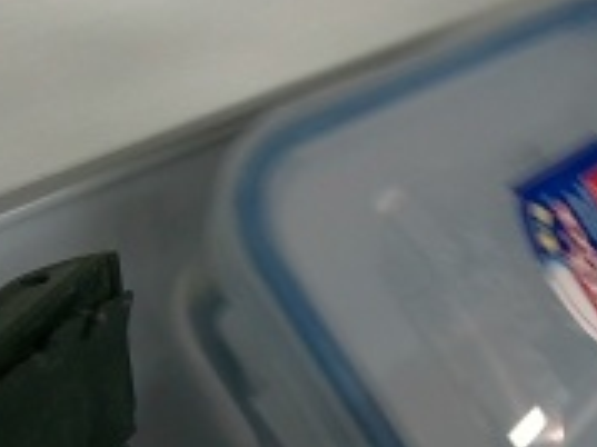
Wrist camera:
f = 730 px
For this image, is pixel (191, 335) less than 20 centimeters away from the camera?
yes
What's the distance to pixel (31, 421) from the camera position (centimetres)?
7.2 centimeters
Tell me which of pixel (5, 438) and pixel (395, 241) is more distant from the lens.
pixel (395, 241)
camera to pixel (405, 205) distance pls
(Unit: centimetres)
11.5 centimeters
